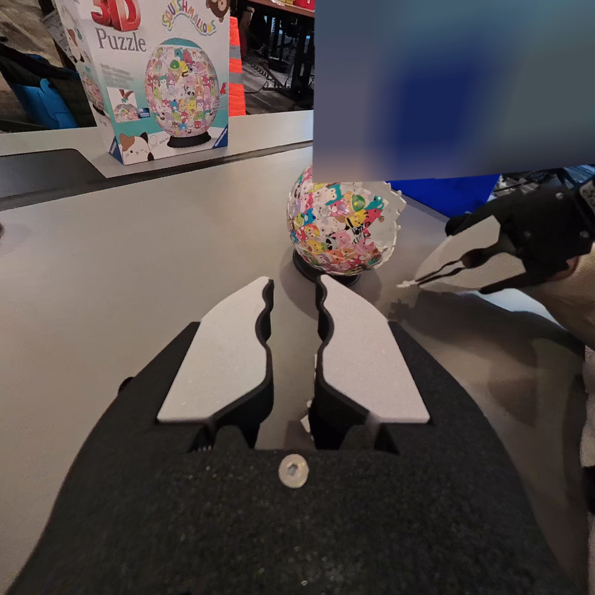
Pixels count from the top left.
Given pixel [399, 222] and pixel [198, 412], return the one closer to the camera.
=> Pixel [198, 412].
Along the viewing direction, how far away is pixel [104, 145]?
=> Approx. 38.4 centimeters.
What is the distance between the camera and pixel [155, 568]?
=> Approx. 3.8 centimeters.
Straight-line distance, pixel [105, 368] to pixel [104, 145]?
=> Approx. 37.7 centimeters.
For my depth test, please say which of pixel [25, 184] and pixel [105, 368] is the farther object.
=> Pixel [25, 184].
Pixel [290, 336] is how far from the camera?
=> Approx. 24.4 centimeters.
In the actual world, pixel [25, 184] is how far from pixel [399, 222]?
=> Approx. 51.9 centimeters.
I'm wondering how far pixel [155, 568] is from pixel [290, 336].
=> Approx. 20.7 centimeters.
